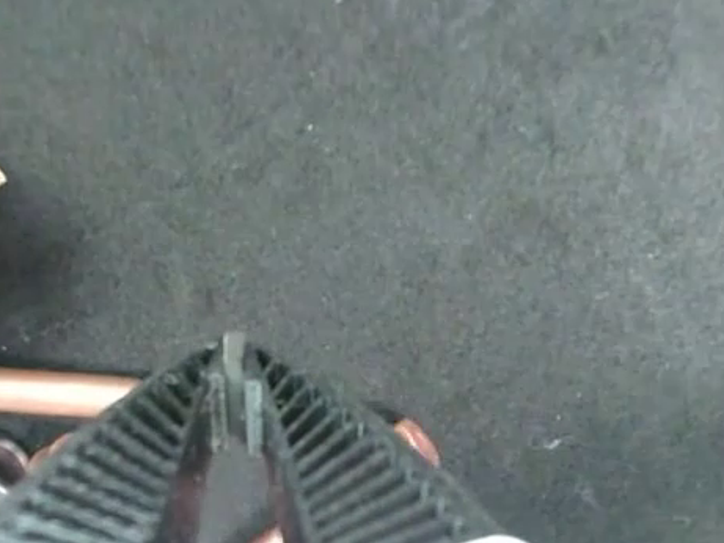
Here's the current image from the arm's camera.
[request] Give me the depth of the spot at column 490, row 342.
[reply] 7.7 inches
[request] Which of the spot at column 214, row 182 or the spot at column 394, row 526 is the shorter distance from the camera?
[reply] the spot at column 394, row 526
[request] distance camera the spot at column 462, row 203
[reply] 7.5 inches
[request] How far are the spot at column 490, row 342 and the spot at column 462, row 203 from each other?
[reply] 1.5 inches
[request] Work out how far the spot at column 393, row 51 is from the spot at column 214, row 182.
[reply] 2.3 inches
